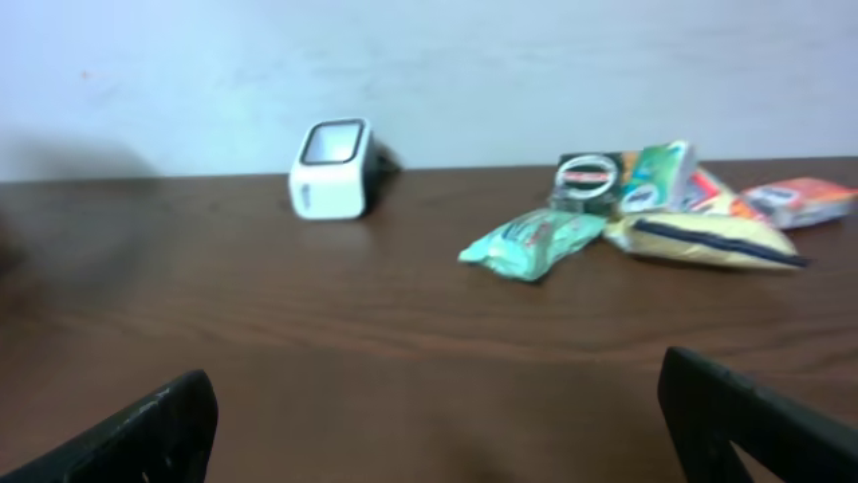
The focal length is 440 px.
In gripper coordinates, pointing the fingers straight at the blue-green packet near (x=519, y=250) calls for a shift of 7.9 cm to the right and 9.1 cm down.
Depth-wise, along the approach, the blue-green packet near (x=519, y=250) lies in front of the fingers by 26.3 cm.
